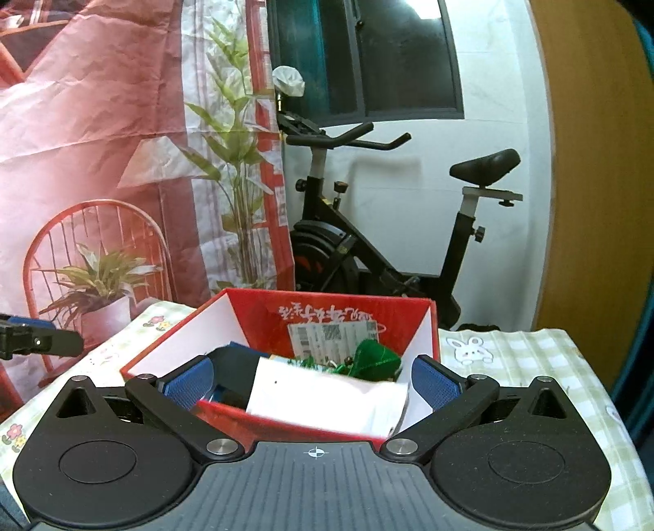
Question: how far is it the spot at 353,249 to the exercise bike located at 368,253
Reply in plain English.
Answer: The 3D distance between the spot at 353,249 and the exercise bike located at 368,253 comes to 0.066 meters.

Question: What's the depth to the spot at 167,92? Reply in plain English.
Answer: In camera coordinates, the spot at 167,92 has a depth of 0.636 meters.

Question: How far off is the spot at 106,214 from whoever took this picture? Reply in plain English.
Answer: Relative to the camera, the spot at 106,214 sits at a depth of 0.588 meters.

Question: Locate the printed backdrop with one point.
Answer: 102,163

